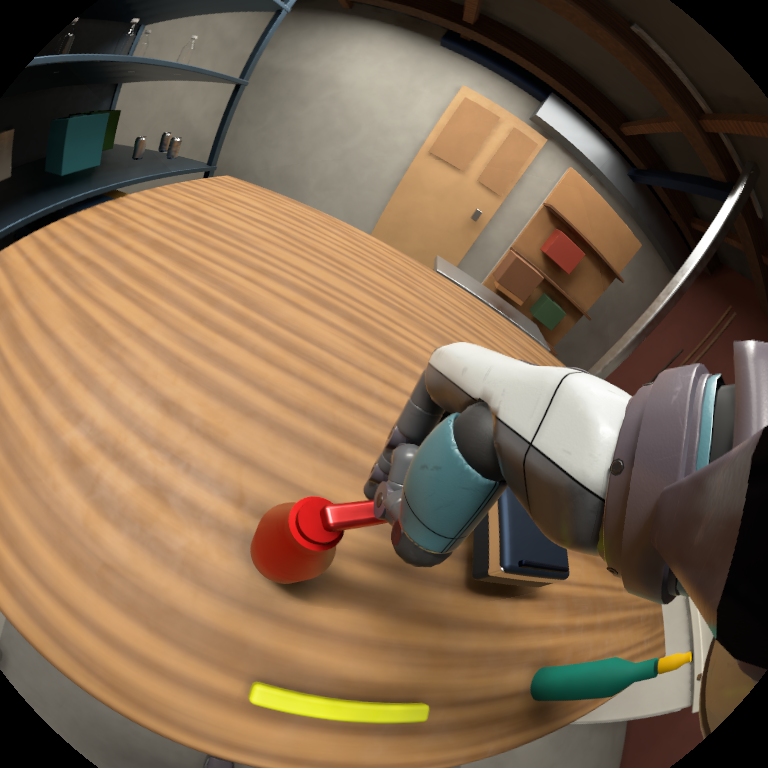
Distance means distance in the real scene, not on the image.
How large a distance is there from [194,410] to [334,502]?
0.20m

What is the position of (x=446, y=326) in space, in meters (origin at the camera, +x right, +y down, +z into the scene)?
(0.172, -0.158, 0.770)

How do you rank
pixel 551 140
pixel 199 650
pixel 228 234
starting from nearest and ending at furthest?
pixel 199 650
pixel 228 234
pixel 551 140

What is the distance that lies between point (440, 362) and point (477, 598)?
34.1 cm

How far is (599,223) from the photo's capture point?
5.576 feet

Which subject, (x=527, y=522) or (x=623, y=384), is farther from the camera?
(x=623, y=384)

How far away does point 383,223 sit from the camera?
2.85m

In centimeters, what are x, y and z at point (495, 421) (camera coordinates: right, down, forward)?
(3.6, 1.2, 8.7)

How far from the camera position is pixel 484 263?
2990 mm

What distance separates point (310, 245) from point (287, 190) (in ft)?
9.66

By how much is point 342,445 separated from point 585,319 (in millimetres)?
3961

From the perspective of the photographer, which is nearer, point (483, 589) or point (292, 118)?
point (483, 589)

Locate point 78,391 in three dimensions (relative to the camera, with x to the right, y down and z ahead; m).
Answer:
(-0.366, 0.009, 0.206)

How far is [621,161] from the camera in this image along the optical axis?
5.243ft

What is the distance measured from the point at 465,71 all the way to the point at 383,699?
12.667 feet

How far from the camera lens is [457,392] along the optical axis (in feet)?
0.38

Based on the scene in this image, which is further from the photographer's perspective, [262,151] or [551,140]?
[262,151]

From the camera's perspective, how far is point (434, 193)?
254.5cm

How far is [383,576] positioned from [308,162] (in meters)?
3.63

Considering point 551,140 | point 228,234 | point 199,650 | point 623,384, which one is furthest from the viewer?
point 623,384

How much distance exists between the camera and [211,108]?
176.9 cm

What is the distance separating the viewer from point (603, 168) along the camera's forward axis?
1.73 metres

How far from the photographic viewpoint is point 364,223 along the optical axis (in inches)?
115.61
